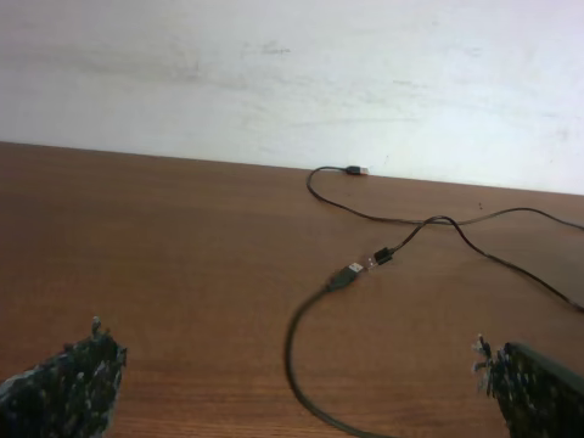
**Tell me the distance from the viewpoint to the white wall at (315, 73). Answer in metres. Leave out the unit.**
0.555

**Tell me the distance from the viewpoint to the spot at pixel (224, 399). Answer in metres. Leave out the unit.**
0.273

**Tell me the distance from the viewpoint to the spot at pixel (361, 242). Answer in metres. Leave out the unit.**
0.453

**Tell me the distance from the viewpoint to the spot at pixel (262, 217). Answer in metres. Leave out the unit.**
0.486

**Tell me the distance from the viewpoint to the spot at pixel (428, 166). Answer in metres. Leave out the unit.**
0.619

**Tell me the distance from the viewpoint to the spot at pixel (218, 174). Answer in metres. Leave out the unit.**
0.585

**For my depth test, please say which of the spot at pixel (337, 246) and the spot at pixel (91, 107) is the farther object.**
spot at pixel (91, 107)

